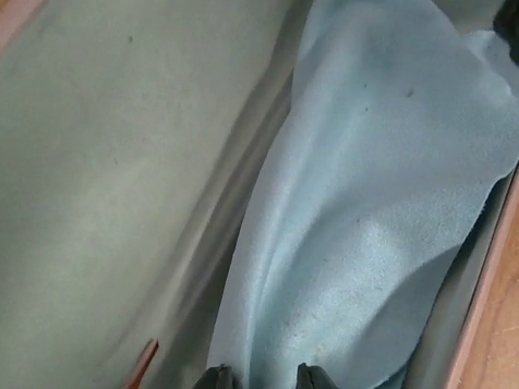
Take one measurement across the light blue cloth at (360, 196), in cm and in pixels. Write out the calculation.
Physical size ≈ 5.5 cm
Endpoints: (263, 165), (469, 231)
Size in the image = √((469 - 263)² + (231 - 165)²) = 216 px
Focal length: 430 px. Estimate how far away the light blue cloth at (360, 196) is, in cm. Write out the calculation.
Distance from the camera = focal length · physical size / size in the image = 430 · 5.5 / 216 = 10.9 cm
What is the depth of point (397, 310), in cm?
10.7
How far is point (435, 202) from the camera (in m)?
0.108
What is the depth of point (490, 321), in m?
0.131
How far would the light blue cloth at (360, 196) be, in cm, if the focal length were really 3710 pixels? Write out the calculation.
Distance from the camera = focal length · physical size / size in the image = 3710 · 5.5 / 216 = 94.5 cm
